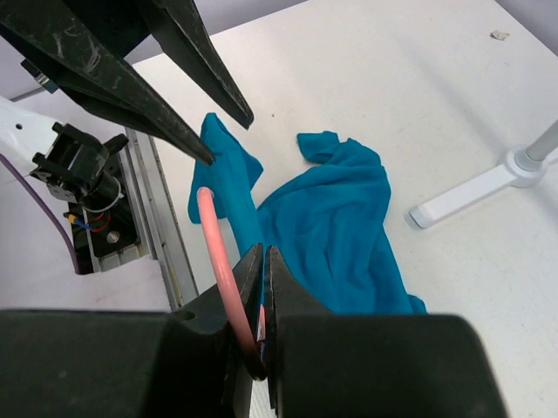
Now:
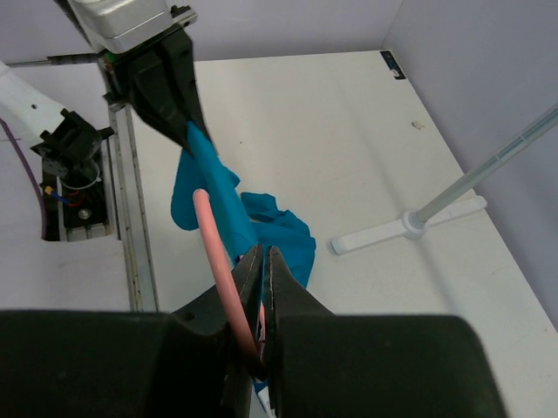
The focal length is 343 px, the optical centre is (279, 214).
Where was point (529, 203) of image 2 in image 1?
out of view
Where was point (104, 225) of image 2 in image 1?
[136, 246]
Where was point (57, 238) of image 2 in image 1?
[91, 269]
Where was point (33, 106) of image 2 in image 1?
[18, 126]
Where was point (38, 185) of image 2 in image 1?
[65, 214]
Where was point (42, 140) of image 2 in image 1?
[36, 165]
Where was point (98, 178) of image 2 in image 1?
[121, 195]
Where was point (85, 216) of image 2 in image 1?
[114, 239]
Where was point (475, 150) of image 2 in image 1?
out of view
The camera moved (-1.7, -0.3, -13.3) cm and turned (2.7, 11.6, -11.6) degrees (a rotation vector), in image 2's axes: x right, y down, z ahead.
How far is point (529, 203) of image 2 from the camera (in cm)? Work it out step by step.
Match in image 1: out of view, so can't triangulate
Depth: about 67.3 cm
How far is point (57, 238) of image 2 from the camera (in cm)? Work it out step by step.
Match in image 1: (91, 269)
Lens distortion: small
Corrected for the turn = (91, 269) rotated by (-2.7, -11.6, 11.6) degrees = (-24, 242)
Shift in x = -24 - 57 = -81 px
Pixels from centre = -24 - 279 = -303 px
Depth = (focal length * move right - pixels from centre * move ahead) / shift = (343 * (-1.7) - (-303) * (-13.3)) / (-81) = (-583.1 - 4029.9) / (-81) = -4613 / (-81) = 57.0 cm
